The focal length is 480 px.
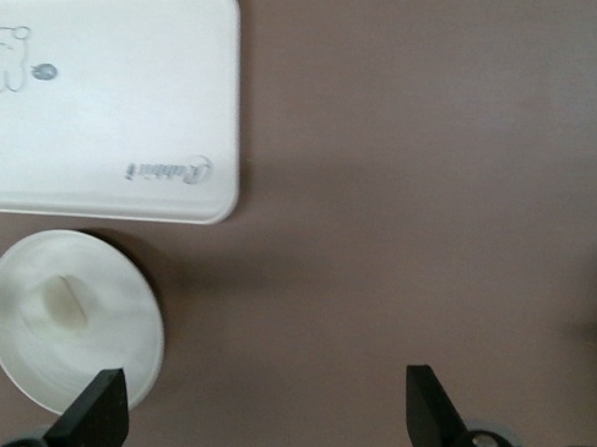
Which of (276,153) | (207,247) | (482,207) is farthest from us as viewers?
(207,247)

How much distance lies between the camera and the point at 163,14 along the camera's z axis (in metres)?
0.421

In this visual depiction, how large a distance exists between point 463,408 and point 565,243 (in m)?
0.175

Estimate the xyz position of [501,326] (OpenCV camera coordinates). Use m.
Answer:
(0.178, 0.090, 0.419)

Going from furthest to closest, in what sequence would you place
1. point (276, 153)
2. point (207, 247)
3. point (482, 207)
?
point (207, 247)
point (276, 153)
point (482, 207)

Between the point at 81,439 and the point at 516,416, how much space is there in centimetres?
41.6

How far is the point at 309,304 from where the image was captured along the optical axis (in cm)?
45.0

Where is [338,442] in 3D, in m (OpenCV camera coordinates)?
(0.039, 0.214, 0.471)

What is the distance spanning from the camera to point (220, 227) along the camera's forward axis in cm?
45.3

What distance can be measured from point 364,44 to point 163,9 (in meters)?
0.185

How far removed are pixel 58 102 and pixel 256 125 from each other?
20.2 cm

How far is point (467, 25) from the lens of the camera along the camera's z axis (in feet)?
1.241

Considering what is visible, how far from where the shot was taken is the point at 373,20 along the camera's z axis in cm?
39.2

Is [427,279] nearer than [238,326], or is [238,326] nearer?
[427,279]

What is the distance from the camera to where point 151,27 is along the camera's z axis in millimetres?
425

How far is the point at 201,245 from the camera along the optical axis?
0.460 metres

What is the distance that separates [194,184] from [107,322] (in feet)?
0.580

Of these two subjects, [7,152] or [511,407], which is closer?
[511,407]

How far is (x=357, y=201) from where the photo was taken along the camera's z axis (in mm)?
423

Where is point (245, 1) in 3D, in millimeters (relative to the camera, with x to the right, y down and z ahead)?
(-47, -196, 409)

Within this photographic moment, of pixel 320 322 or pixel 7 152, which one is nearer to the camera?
pixel 320 322

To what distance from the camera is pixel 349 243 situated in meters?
0.431

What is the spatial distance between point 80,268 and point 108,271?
0.108 feet
